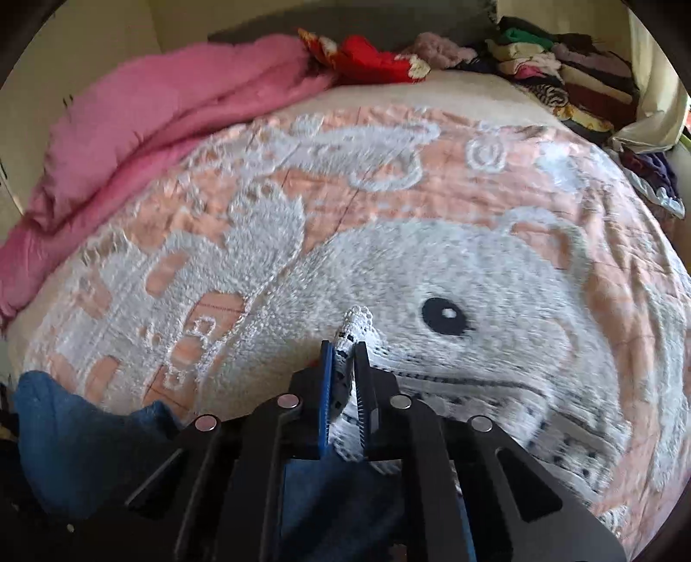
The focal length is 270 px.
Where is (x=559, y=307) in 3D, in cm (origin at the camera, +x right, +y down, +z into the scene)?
(14.9, 1.6, 13.7)

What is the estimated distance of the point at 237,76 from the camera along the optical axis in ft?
1.564

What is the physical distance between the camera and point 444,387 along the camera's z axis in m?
0.123

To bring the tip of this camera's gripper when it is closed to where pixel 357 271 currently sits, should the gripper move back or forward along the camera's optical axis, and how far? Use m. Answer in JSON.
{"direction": "forward", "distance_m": 0.050}

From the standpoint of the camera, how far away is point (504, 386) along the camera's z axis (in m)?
0.113

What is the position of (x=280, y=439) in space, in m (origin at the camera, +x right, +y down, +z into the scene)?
(-0.017, 0.042, 0.061)

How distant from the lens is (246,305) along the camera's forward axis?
0.570 feet

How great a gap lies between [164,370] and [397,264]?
182mm

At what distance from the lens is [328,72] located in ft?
2.305

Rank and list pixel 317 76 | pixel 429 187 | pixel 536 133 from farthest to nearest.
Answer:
pixel 317 76 → pixel 536 133 → pixel 429 187

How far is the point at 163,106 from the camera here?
331 millimetres

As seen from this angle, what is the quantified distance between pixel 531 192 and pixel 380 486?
0.955ft

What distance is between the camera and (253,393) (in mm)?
135

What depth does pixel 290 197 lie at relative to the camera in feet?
0.808

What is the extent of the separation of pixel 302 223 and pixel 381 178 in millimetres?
96

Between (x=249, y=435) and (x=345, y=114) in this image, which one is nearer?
(x=249, y=435)

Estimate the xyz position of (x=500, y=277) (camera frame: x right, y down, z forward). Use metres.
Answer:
(0.109, -0.005, 0.161)

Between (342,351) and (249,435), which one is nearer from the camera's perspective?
(249,435)

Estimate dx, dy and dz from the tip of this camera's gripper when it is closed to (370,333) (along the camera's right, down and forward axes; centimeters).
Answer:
(1.4, -0.9, 1.4)

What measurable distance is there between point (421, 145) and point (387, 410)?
0.316 metres

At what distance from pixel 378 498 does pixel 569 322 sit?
15.7cm

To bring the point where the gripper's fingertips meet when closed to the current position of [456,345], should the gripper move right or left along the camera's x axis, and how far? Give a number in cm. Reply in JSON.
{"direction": "right", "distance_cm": 6.3}

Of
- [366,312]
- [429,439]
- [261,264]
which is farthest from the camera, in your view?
[261,264]

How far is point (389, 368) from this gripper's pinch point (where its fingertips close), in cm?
2.6

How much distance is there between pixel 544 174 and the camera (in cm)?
23.9

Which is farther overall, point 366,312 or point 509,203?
point 509,203

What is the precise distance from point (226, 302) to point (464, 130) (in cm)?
39.7
